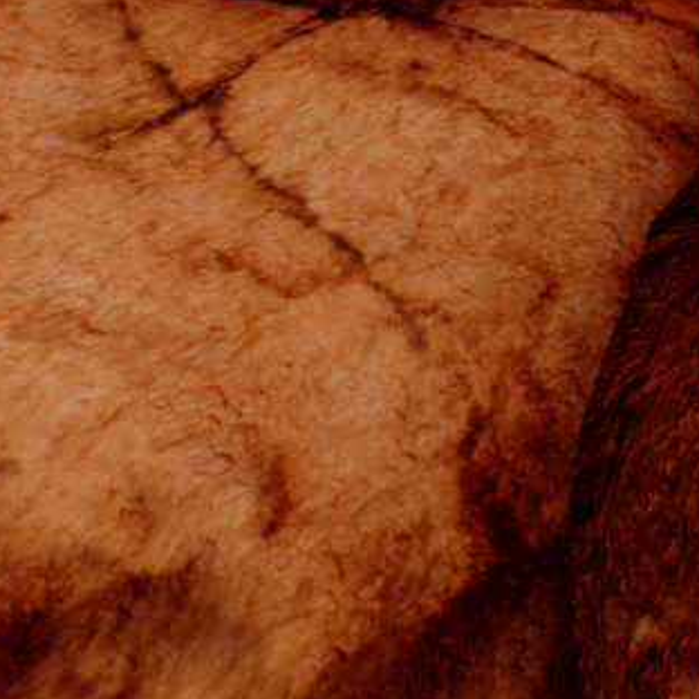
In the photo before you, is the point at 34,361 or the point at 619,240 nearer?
the point at 34,361

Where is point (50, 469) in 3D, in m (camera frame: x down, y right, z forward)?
(0.51, -1.38, 3.64)

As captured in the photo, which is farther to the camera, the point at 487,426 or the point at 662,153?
the point at 662,153

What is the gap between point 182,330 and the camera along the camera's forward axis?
12.8 feet

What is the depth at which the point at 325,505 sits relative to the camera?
149 inches

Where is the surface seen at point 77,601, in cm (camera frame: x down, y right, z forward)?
(110, -123, 370)

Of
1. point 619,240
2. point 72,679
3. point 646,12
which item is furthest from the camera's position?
point 646,12

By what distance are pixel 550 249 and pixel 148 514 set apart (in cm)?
253

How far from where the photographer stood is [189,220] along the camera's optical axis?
13.6 ft

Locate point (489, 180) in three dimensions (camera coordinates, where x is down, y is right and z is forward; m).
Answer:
(-1.03, 0.85, 4.18)

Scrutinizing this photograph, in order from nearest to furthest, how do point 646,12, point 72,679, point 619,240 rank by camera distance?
point 72,679, point 619,240, point 646,12

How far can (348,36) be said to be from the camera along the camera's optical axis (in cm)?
471

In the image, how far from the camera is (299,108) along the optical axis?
444cm

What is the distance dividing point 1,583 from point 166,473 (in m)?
0.85

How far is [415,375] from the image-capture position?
3953 millimetres

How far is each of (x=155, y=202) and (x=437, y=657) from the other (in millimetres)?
2820

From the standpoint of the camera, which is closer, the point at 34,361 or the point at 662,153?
the point at 34,361

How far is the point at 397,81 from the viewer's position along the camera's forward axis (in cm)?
450

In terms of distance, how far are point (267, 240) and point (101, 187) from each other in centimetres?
108

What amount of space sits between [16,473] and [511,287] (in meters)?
2.65

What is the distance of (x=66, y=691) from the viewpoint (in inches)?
149

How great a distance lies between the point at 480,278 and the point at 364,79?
1.60m

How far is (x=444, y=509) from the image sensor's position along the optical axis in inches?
152
